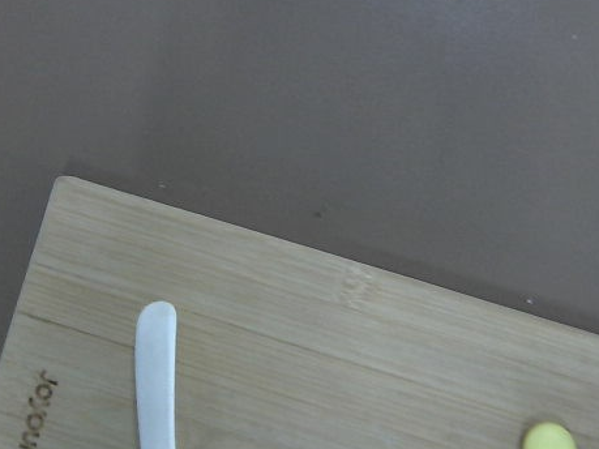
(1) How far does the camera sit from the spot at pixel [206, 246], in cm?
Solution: 27.0
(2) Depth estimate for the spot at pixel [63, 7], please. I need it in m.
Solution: 0.285
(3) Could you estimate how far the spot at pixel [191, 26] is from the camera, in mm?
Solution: 284
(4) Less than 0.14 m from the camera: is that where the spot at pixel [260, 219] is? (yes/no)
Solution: No
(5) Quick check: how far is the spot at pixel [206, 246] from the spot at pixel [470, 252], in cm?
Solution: 12.2
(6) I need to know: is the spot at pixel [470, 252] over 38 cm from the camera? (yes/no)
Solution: No
